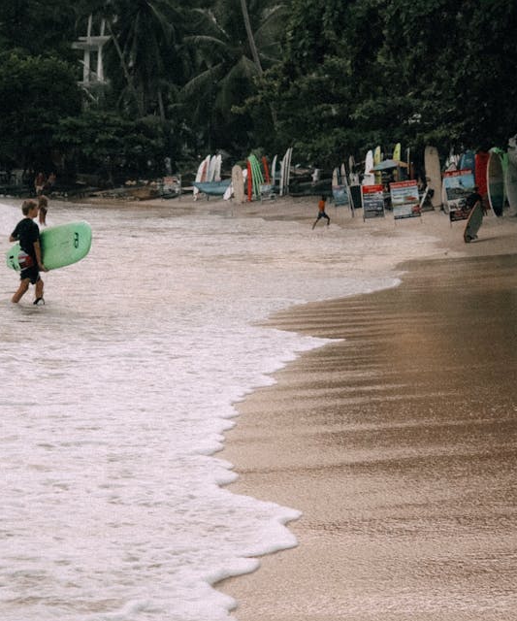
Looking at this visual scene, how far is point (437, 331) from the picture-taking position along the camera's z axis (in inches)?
385

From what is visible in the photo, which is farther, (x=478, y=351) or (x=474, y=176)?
(x=474, y=176)

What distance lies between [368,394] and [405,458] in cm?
174

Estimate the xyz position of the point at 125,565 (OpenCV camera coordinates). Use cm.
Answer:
(-50, 95, 394)

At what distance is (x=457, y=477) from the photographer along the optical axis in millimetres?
4728

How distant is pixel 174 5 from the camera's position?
61164mm

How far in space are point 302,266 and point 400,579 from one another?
16.8m

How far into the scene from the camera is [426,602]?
3.31 m

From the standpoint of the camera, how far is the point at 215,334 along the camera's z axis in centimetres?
1091

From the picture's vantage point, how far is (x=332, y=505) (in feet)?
14.6

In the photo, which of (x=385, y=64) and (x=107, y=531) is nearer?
(x=107, y=531)

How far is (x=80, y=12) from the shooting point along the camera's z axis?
58596 millimetres

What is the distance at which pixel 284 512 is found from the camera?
14.5ft

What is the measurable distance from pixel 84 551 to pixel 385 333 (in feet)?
20.2

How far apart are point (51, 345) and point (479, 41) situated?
13.1 meters

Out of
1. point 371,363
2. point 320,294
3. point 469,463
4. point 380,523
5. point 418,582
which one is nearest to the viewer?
point 418,582

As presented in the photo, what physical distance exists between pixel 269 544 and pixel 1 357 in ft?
19.4

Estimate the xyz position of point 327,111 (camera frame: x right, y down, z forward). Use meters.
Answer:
(2.68, -7.73, 41.65)

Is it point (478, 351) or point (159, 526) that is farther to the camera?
point (478, 351)

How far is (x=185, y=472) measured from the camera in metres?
5.30

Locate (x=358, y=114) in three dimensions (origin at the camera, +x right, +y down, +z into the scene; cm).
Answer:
(361, -708, 3867)

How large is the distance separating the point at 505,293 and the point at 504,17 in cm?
798

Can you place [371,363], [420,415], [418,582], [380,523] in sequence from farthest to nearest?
[371,363] → [420,415] → [380,523] → [418,582]
